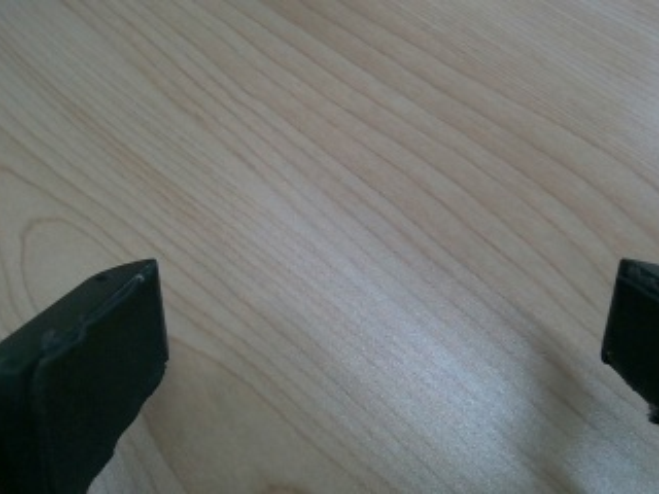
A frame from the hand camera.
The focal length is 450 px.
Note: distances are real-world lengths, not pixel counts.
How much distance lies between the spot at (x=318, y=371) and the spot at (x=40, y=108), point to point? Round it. 13 cm.
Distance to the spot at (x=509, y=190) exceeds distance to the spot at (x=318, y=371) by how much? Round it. 2 cm.
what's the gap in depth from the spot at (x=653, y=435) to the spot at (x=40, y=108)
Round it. 6 cm.
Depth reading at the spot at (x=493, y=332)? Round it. 11 cm.
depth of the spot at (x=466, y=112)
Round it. 14 cm.
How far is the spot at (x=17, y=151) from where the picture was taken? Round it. 14 cm.
